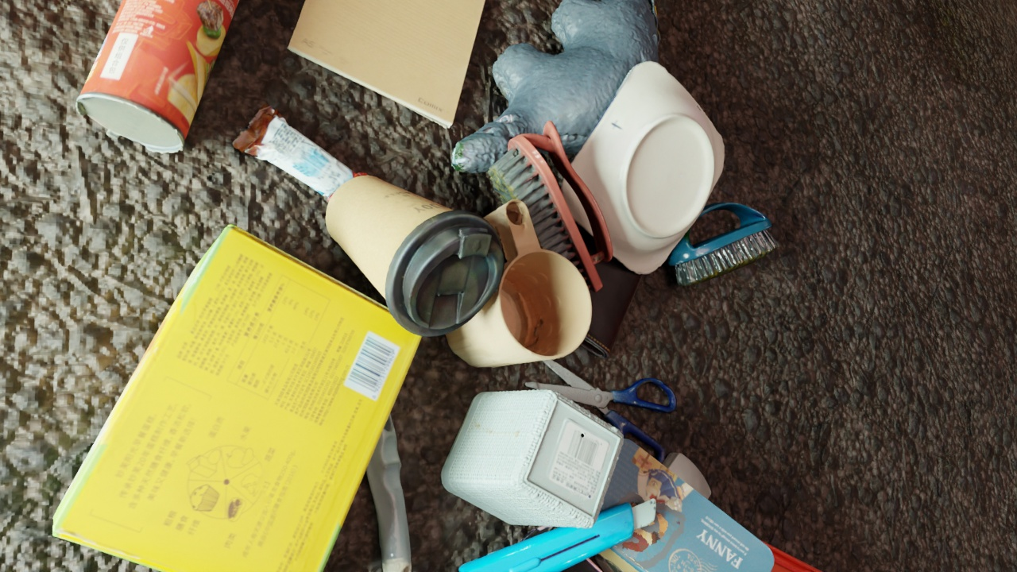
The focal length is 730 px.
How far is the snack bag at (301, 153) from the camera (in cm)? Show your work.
Edges: (249, 123), (335, 191)
Actual size across the line of sight ≈ 8.5 cm
Size in pixels = √((335 − 249)² + (191 − 123)²) = 110 px
Depth = focal length × actual size / size in pixels = 730 × 8.5 / 110 = 56.4 cm
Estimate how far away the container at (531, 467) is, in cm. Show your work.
Edges: (459, 429), (605, 495)
Actual size across the line of sight ≈ 12.5 cm
Size in pixels = √((605 − 459)² + (495 − 429)²) = 160 px
Depth = focal length × actual size / size in pixels = 730 × 12.5 / 160 = 57.0 cm
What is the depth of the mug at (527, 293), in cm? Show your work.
Edges: (518, 200), (518, 364)
Actual size across the line of sight ≈ 13.3 cm
Size in pixels = 364 − 200 = 164 px
Depth = focal length × actual size / size in pixels = 730 × 13.3 / 164 = 59.2 cm
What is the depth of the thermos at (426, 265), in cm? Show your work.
Edges: (350, 176), (463, 324)
Actual size across the line of sight ≈ 13.5 cm
Size in pixels = √((463 − 350)² + (324 − 176)²) = 186 px
Depth = focal length × actual size / size in pixels = 730 × 13.5 / 186 = 53.0 cm
